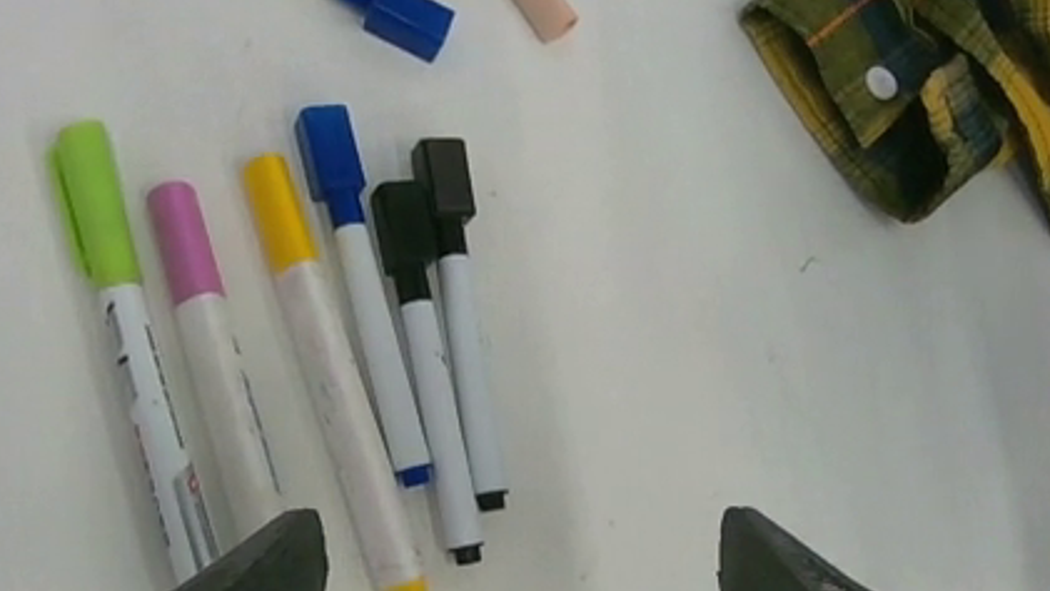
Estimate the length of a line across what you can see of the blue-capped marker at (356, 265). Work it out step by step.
True size ≈ 10.4 cm
Opposite edges: (317, 106), (412, 485)
Size in pixels = √((412 - 317)² + (485 - 106)²) = 391 px
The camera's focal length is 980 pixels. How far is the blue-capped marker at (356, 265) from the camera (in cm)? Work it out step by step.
Depth = focal length · true size / size in pixels = 980 · 10.4 / 391 = 26.1 cm
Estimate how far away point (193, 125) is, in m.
0.253
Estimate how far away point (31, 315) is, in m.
0.228
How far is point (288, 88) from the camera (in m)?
0.266
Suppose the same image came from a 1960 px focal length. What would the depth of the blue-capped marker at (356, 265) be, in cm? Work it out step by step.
Depth = focal length · true size / size in pixels = 1960 · 10.4 / 391 = 52.1 cm
